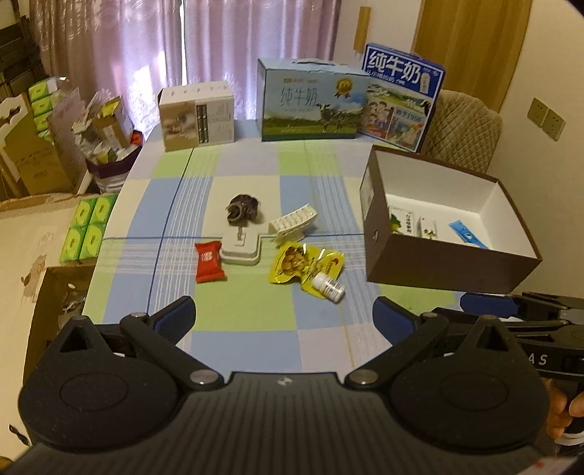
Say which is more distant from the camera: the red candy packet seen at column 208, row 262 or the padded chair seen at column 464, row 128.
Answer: The padded chair
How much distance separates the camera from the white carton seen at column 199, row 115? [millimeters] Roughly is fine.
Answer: About 590 millimetres
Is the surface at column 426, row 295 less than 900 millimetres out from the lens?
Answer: Yes
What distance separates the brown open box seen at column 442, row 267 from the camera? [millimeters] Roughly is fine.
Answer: About 381 millimetres
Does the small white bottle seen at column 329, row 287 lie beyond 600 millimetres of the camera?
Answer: No
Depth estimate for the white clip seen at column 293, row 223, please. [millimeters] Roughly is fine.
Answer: About 457 millimetres
